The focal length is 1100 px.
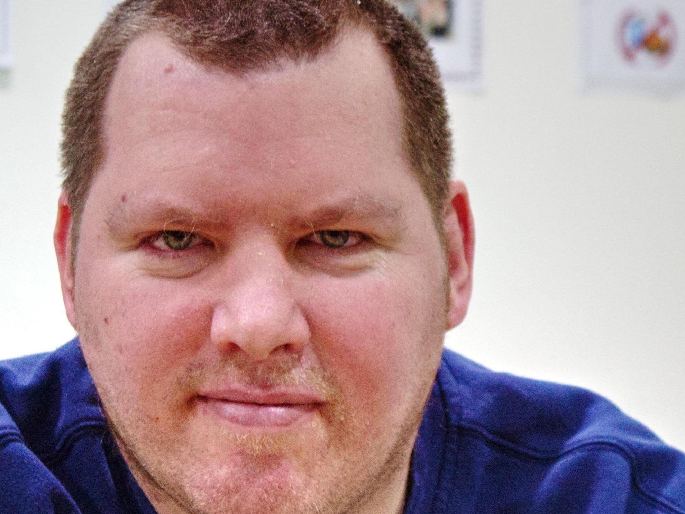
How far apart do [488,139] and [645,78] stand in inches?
11.7

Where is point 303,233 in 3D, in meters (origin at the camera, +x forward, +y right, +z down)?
(0.91, -0.03, -0.02)

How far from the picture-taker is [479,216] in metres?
1.77

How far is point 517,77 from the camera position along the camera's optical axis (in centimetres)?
180

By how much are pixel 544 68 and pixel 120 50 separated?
972mm

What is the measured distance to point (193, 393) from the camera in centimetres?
89

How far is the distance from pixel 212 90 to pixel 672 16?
3.90ft

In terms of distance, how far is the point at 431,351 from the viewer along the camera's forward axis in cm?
97

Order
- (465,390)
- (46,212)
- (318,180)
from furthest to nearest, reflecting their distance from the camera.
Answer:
(46,212) → (465,390) → (318,180)

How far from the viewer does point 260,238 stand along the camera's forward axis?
89 cm

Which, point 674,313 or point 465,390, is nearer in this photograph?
point 465,390

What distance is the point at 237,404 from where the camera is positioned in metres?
0.88

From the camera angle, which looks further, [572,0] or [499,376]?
[572,0]

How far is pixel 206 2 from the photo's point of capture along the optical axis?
0.95 metres

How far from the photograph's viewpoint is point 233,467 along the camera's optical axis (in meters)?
0.88

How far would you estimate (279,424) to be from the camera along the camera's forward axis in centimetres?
88

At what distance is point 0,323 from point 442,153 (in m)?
0.78

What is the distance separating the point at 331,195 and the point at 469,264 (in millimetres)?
281

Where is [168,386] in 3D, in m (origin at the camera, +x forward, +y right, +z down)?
(0.89, -0.14, 0.11)

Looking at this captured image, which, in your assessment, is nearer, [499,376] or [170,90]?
[170,90]

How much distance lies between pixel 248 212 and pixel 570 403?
0.43 meters

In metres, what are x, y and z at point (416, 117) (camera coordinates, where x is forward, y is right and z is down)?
(1.02, 0.07, -0.13)

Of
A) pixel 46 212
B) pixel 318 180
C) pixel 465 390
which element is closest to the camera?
pixel 318 180
